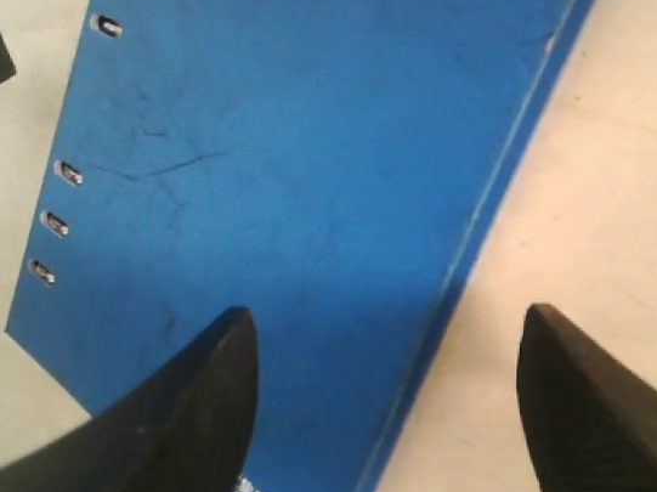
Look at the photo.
How much do the fingers need to go left or right to get in line with the binder @ <302, 140>? Roughly is fine. Don't use digits.

Twenty-one millimetres to the left

Given the gripper's current pointing direction, how far ahead of the fingertips is the binder @ <302, 140>? Roughly is fine. Don't use digits.

Forty-eight millimetres

